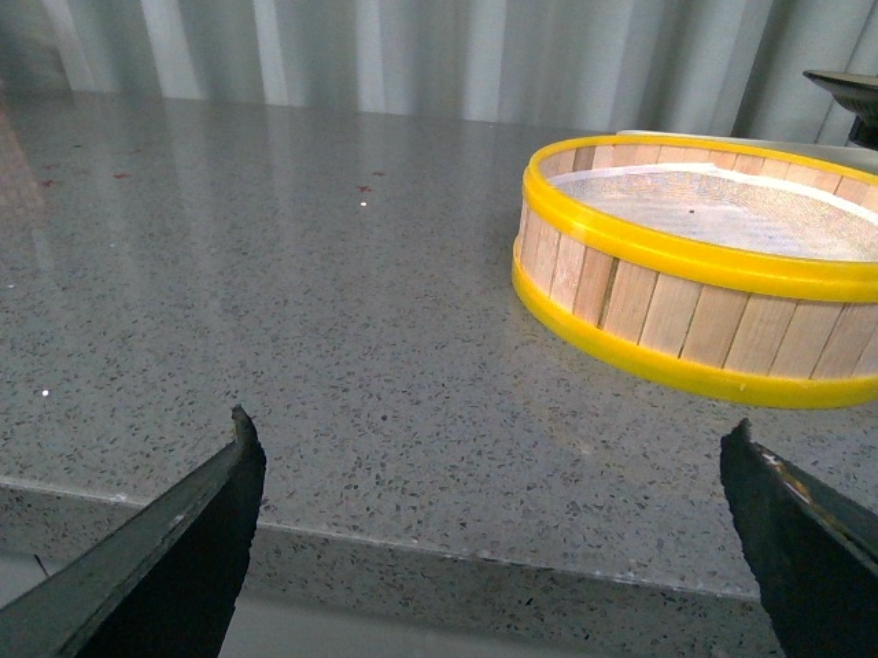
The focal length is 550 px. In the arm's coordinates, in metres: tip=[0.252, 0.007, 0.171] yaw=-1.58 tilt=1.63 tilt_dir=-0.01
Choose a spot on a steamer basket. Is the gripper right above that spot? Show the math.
Steamer basket: at (686, 309)
Spot straight below the gripper: below the picture
Gap right in the picture ≈ 0.095 m
Gap up in the picture ≈ 0.127 m
Picture right, in the arm's axes = (cos(yaw), sin(yaw)) = (cos(-1.58), sin(-1.58)) = (-0.009, -1.000)
Picture up, in the arm's axes = (-sin(yaw), cos(yaw)) = (1.000, -0.009)
Move = gap right × picture right + gap up × picture up = 0.095 × (-0.009, -1.000) + 0.127 × (1.000, -0.009) = (0.126, -0.096) m
New position = tip + move = (0.252, 0.007) + (0.126, -0.096) = (0.378, -0.089) m
Length of the move = √(0.126² + (-0.096)²) = 0.158 m
Lined up (within 0.02 m)? 0.158 ≥ 0.02, so no
